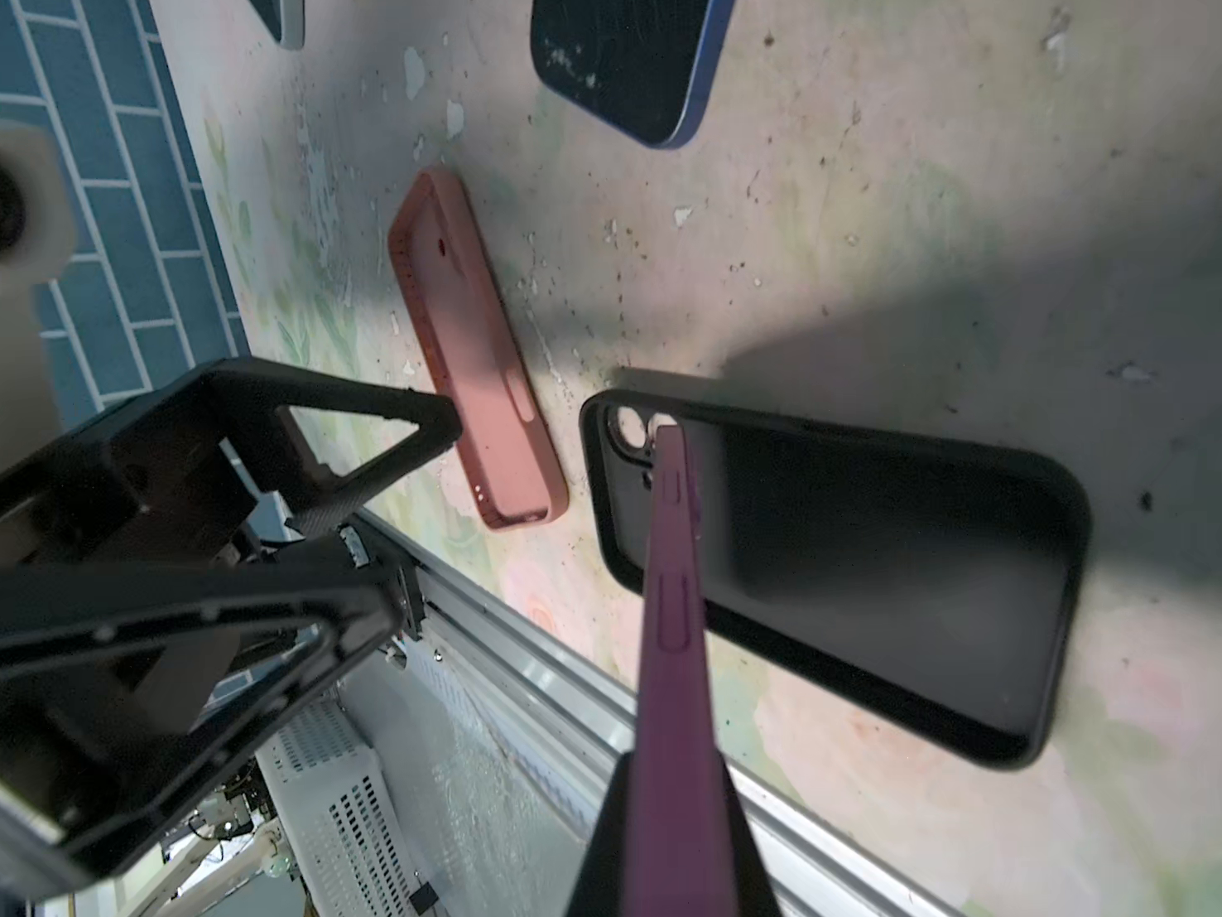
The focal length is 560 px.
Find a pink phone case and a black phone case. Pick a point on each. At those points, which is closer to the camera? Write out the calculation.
Pink phone case: at (465, 303), depth ≈ 25.7 cm
Black phone case: at (891, 552), depth ≈ 14.3 cm
Depths: 14.3 < 25.7
Closer: black phone case
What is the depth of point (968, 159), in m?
0.11
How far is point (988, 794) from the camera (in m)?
0.15
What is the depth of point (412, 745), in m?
0.55
